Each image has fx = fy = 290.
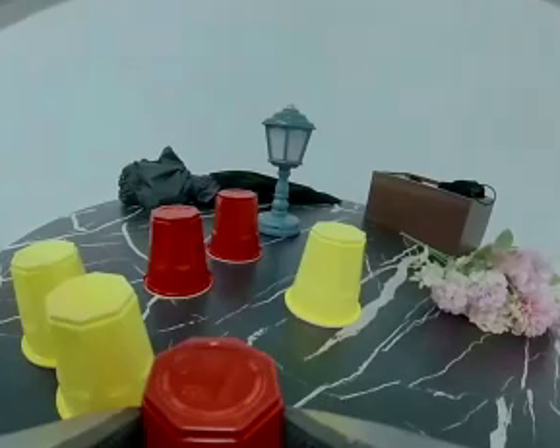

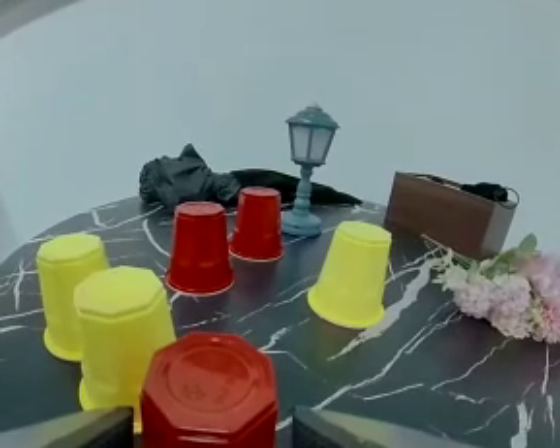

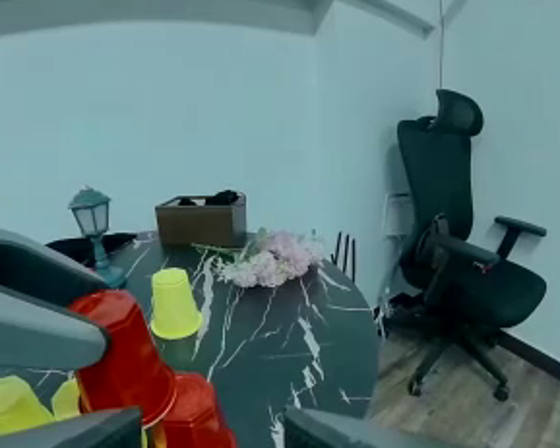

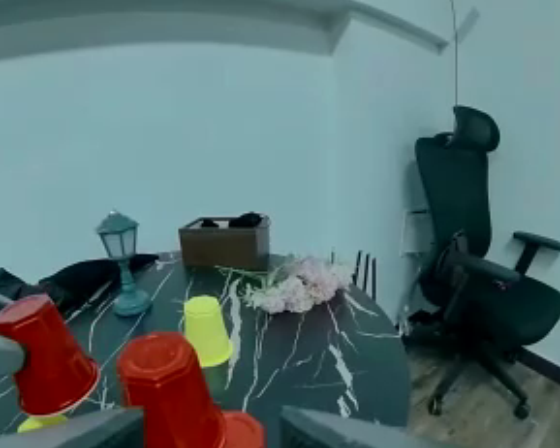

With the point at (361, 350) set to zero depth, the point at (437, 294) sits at 32.2 in.
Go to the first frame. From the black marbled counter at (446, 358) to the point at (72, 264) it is 12.2 in.
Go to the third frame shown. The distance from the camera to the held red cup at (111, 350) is 5.1 in.
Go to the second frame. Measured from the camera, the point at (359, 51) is 26.8 in away.
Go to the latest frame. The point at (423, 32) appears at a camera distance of 46.1 in.
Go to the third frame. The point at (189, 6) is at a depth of 30.4 in.
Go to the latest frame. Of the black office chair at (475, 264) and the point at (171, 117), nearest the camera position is the point at (171, 117).
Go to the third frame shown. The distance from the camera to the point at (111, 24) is 25.6 in.
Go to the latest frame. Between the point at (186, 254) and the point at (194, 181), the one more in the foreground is the point at (186, 254).
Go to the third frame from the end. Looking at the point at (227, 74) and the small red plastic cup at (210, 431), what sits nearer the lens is the small red plastic cup at (210, 431).
